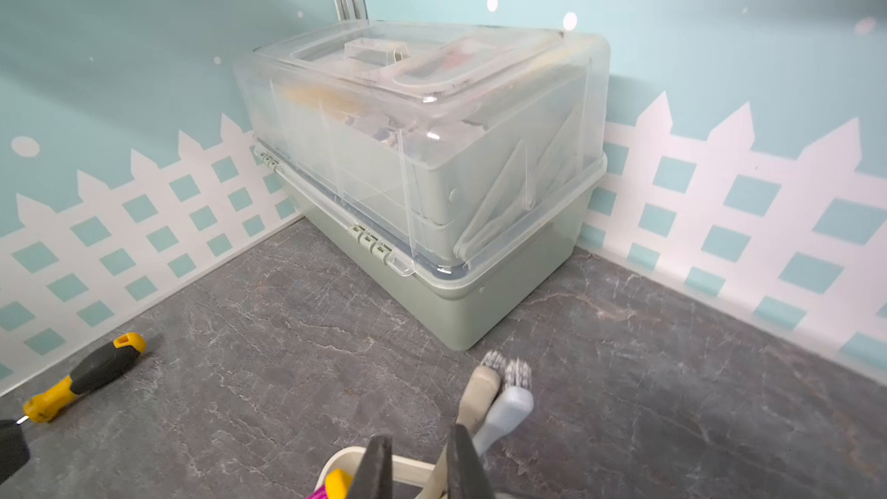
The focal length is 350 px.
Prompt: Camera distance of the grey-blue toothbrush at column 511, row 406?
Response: 120 mm

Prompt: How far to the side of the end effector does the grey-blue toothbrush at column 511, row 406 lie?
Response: Right 33 mm

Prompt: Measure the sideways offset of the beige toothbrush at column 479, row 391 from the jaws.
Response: Right 23 mm

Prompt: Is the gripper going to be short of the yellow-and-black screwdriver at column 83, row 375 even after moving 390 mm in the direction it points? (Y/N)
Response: N

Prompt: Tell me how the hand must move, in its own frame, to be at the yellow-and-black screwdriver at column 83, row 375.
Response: Left 339 mm, down 168 mm, forward 208 mm

